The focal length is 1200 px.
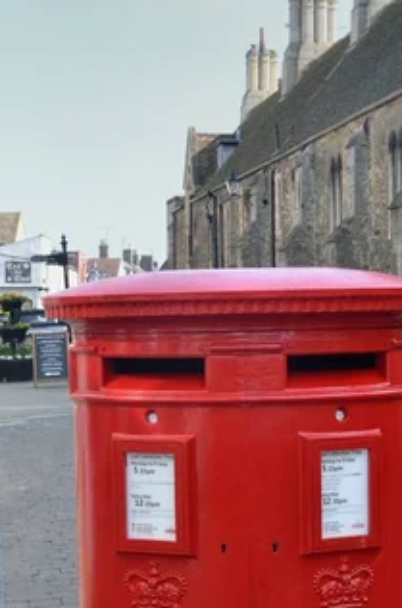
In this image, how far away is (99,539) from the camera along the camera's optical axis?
10.1 feet

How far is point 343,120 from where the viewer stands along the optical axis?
4074 centimetres

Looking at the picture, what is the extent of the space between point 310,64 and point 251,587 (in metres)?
57.5

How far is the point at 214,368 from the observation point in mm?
2959

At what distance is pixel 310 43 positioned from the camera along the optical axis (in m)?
60.1

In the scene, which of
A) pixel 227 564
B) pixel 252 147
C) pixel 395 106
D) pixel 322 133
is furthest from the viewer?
pixel 252 147

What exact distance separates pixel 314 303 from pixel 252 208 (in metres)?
54.1

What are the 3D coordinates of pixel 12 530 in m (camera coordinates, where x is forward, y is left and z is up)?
(9.06, 1.44, -1.73)

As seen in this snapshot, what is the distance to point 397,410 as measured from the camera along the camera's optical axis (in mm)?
3141

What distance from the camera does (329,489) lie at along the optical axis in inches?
118

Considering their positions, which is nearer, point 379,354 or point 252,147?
point 379,354

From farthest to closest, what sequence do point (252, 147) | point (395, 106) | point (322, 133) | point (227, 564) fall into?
point (252, 147) → point (322, 133) → point (395, 106) → point (227, 564)

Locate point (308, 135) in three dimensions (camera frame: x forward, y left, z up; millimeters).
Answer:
(46849, -4146, 6471)

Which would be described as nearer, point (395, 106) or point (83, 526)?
point (83, 526)

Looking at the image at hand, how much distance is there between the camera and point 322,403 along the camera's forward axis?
2.98 metres

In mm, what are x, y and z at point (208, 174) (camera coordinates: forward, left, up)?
(74487, -463, 7974)

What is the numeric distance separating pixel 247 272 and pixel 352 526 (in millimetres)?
705

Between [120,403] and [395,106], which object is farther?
[395,106]

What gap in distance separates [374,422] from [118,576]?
766mm

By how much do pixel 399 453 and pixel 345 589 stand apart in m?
0.39

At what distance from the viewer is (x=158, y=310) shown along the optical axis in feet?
9.77

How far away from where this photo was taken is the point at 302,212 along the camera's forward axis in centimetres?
4647

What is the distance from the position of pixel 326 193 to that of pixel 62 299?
1645 inches
